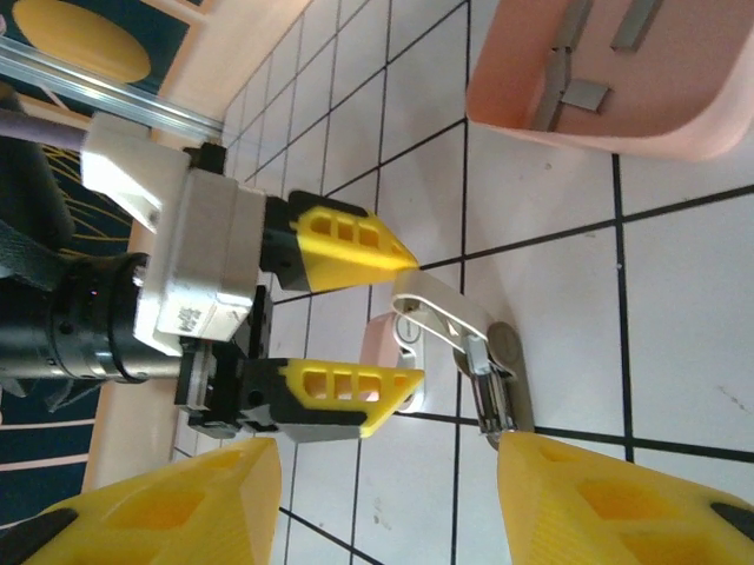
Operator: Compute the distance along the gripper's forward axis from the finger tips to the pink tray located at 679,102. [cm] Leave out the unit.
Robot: 15
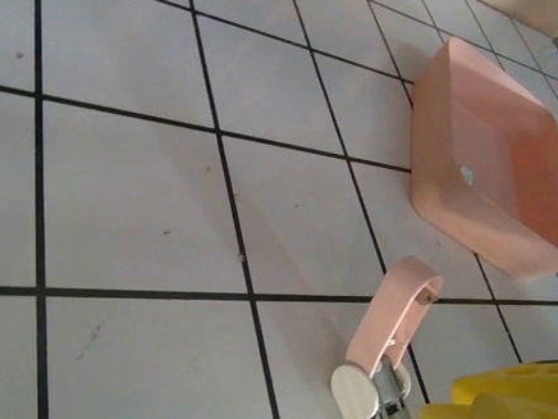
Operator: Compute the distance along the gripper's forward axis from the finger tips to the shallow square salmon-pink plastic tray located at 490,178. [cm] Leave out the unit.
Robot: 33
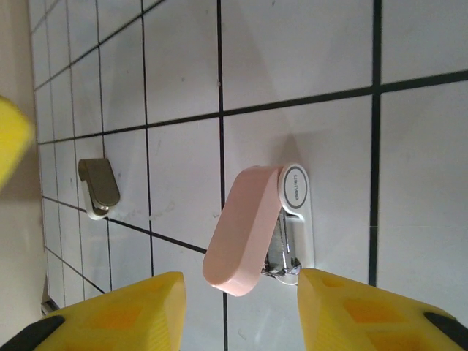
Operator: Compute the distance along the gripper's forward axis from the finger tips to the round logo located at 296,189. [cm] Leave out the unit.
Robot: 6
